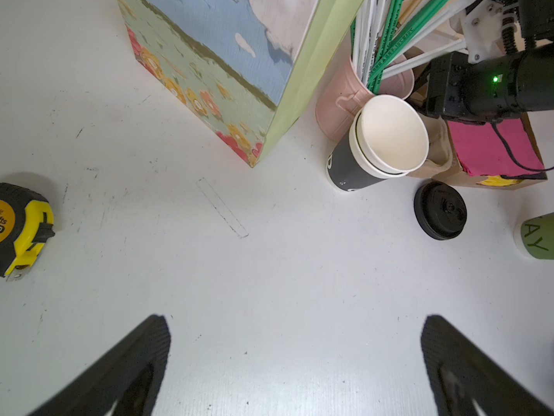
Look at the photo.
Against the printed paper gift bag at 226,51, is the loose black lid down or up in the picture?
down
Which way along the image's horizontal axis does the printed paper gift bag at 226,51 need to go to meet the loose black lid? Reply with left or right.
right
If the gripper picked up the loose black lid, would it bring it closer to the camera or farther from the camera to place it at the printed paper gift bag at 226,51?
closer
